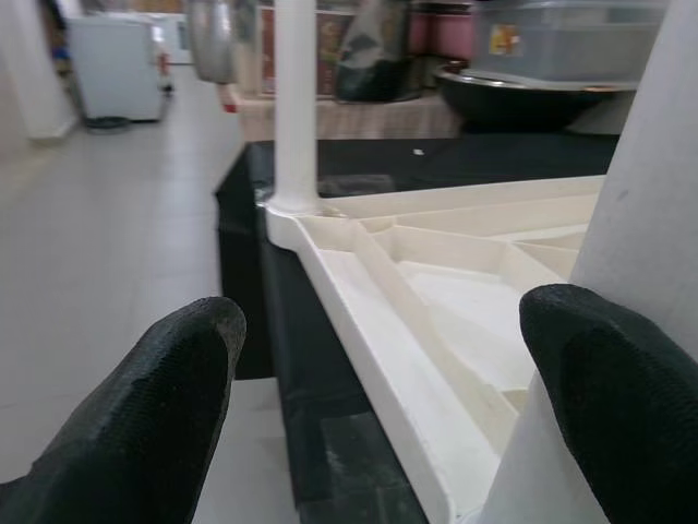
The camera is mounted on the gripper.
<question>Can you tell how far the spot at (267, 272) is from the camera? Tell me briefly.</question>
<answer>Around 14.2in.</answer>
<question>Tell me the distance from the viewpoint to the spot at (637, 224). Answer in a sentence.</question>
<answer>The camera is 3.3in from the spot at (637, 224).</answer>
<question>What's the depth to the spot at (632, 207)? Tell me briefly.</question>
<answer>3.3in from the camera.</answer>
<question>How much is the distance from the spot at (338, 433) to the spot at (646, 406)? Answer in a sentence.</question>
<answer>My estimate is 6.5in.</answer>
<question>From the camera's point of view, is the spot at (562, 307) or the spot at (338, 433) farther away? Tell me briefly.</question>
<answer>The spot at (338, 433), I'd say.</answer>
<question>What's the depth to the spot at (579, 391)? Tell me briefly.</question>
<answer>3.1in, roughly.</answer>
